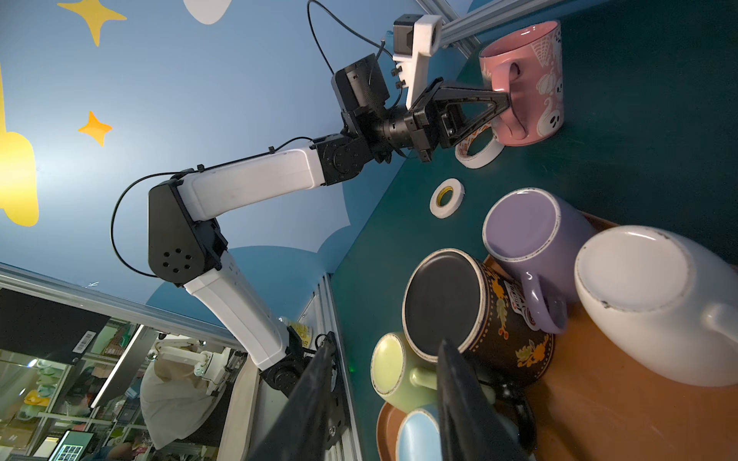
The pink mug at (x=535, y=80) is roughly 8.2 cm across.
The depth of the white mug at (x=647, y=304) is 14.4 cm.
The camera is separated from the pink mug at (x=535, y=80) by 29.4 cm.
